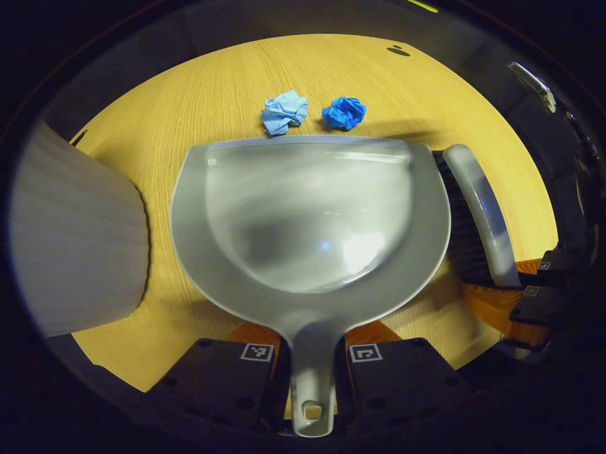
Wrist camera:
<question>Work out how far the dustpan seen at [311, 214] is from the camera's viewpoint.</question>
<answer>~0.137 meters</answer>
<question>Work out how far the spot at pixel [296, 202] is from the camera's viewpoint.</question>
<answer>~0.137 meters</answer>
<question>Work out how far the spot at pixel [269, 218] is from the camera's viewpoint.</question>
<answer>~0.137 meters</answer>
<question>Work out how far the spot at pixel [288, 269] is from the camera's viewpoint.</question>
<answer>~0.132 meters</answer>
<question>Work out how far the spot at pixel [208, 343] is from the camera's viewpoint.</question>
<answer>~0.073 meters</answer>
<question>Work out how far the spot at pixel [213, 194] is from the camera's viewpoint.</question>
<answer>~0.138 meters</answer>
